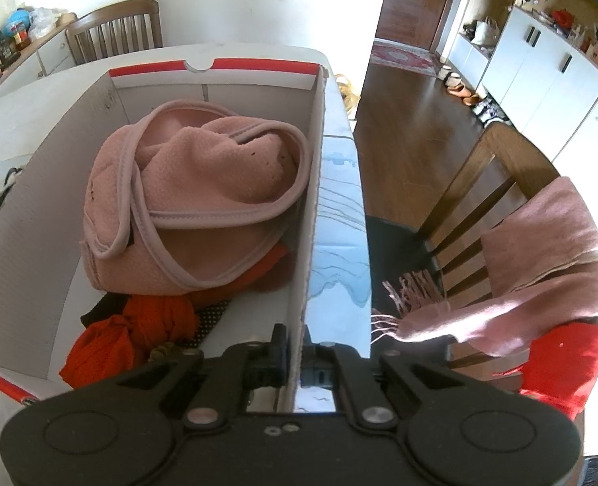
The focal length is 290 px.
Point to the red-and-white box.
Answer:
(311, 211)

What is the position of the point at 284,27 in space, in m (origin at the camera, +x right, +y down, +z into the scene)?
(-0.049, -0.875, 0.978)

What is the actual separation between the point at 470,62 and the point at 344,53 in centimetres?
166.6

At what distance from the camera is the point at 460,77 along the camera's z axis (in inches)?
79.05

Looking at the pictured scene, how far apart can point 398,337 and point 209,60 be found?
602mm

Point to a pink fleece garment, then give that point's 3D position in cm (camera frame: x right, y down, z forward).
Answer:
[194, 196], at (-6.0, -2.7, 16.3)

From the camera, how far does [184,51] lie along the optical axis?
1.454ft

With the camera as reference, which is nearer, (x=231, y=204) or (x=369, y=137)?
(x=231, y=204)

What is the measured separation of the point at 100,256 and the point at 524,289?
501 millimetres

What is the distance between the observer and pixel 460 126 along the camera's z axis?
171.1 centimetres

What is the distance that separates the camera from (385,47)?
2212 millimetres

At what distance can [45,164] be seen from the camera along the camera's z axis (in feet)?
0.51

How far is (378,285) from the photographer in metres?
0.61

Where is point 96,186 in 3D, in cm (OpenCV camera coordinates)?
(-11.6, -3.5, 14.2)

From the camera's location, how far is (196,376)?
0.245 feet

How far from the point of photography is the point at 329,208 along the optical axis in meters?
0.27

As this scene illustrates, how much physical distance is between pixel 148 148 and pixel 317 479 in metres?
0.18

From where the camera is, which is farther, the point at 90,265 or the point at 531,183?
the point at 531,183

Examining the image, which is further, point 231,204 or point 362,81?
point 362,81
